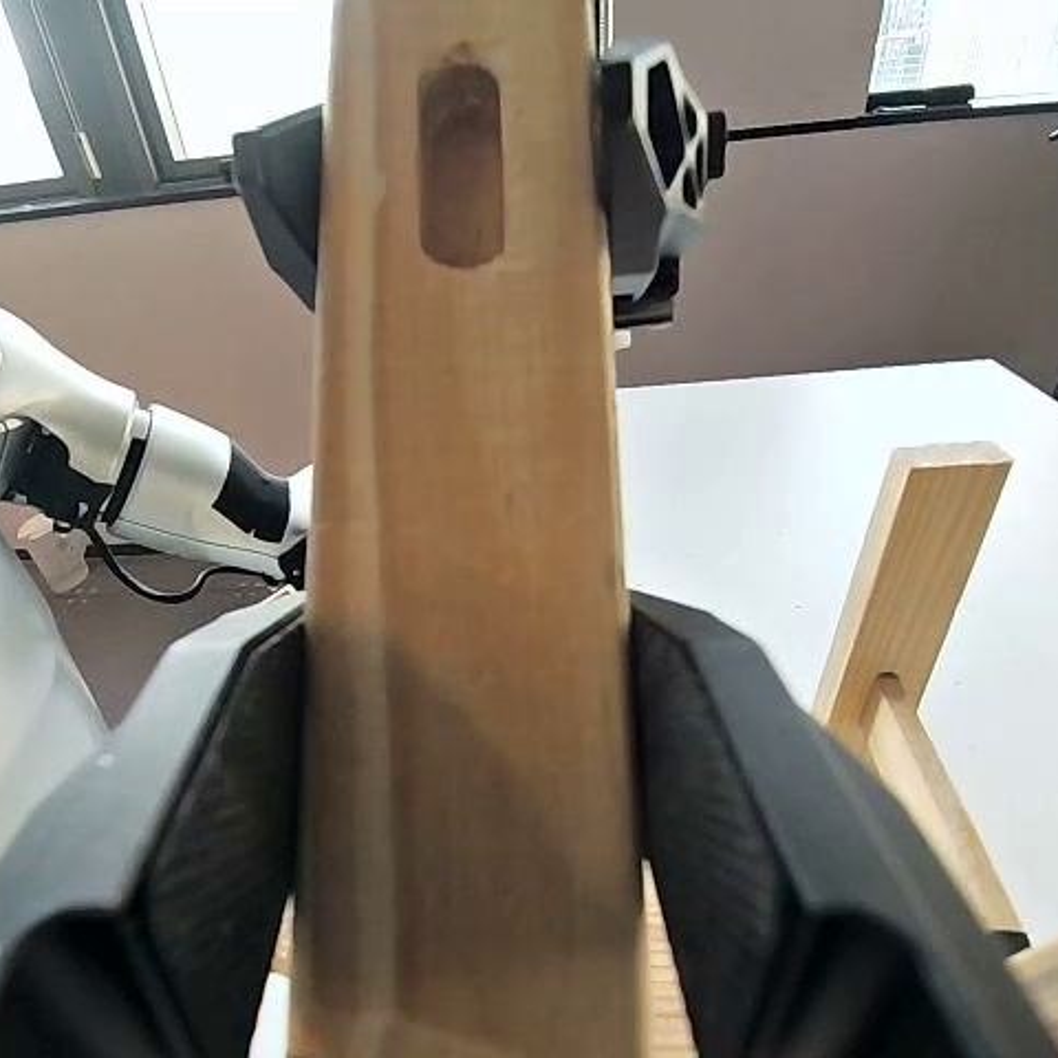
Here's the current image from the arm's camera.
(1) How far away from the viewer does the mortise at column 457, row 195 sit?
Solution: Maybe 9.4 cm.
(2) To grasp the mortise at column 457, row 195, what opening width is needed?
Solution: 1.2 cm, roughly.
